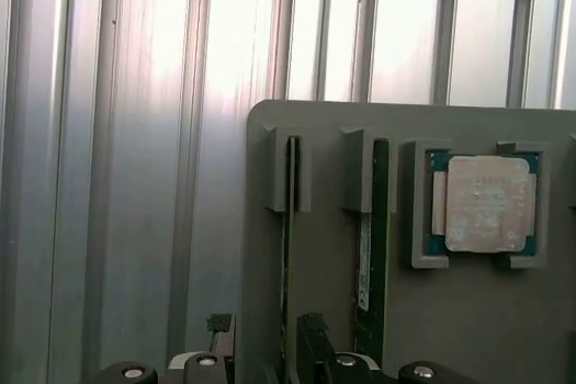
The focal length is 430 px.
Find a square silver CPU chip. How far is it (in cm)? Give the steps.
Position in the image: (490, 190)
Edge pixels: (488, 253), (491, 156)
Size in the image = sqrt((491 - 488)^2 + (253 - 156)^2) = 97 px
Actual size: about 4.3 cm
Distance = focal length * actual size / size in the image = 430 * 4.3 / 97 = 19.1 cm
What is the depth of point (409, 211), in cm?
19.5
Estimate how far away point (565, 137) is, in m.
0.209
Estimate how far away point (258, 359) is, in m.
0.202
